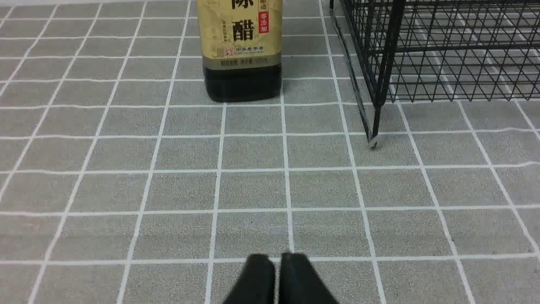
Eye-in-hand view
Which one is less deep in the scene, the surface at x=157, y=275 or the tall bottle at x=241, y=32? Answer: the surface at x=157, y=275
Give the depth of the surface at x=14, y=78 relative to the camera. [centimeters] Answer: ~43.8 cm
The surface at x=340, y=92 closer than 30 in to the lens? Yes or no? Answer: yes
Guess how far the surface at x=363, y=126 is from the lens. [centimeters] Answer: ~38.6 cm
